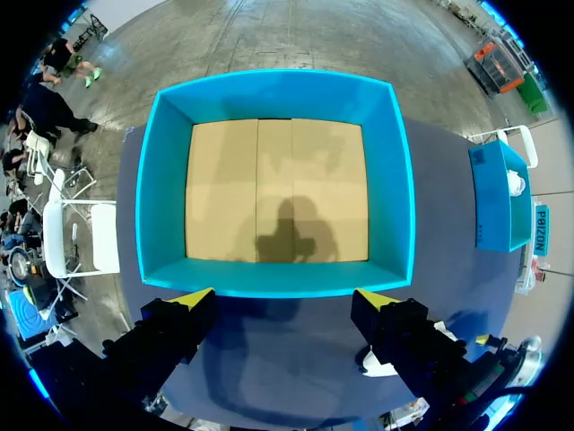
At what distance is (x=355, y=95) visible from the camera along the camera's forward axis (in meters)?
0.24

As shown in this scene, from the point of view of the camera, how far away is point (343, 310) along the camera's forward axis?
0.34 metres

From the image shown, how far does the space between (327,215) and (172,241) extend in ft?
0.93

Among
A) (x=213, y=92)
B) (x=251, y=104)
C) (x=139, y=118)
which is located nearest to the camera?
(x=213, y=92)

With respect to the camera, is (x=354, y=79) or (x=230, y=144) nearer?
(x=354, y=79)

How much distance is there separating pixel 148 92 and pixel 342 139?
6.153 feet

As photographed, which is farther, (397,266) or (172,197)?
(172,197)

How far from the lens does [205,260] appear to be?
0.33 metres

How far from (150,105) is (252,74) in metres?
1.63

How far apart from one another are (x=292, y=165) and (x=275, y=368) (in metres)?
0.45

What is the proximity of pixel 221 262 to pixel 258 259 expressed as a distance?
7.0 centimetres

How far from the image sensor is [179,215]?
1.045 ft

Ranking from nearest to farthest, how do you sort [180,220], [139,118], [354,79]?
[354,79] < [180,220] < [139,118]

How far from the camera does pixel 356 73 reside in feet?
3.70

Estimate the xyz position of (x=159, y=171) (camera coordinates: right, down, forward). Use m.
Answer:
(-0.200, -0.076, 0.246)

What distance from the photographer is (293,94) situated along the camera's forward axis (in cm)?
26.0

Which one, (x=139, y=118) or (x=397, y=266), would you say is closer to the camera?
(x=397, y=266)

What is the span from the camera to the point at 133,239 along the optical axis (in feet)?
1.12

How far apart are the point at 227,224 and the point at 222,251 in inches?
2.02

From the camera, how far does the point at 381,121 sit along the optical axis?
0.25m

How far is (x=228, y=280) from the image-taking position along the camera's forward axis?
23.5cm

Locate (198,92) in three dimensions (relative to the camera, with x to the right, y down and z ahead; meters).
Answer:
(-0.140, -0.206, 0.231)

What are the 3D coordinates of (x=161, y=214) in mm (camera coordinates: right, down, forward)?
(-200, -10, 261)
